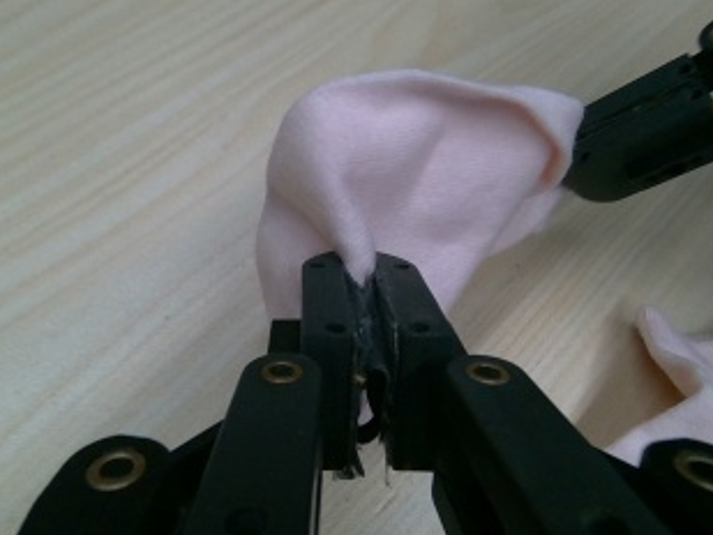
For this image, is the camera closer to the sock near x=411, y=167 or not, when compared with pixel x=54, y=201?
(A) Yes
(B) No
(A)
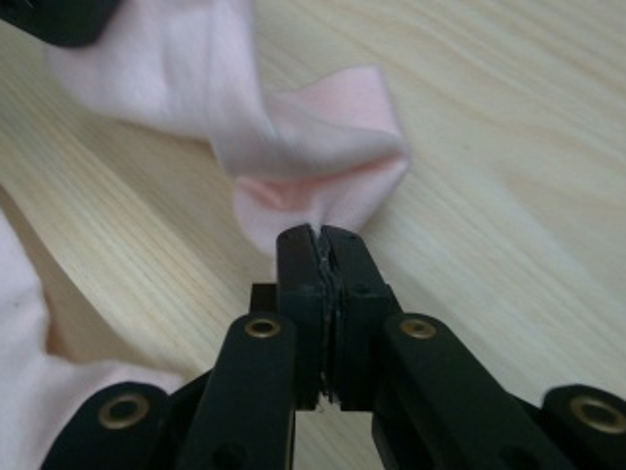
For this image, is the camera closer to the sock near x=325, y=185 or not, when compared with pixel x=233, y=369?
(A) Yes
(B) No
(B)
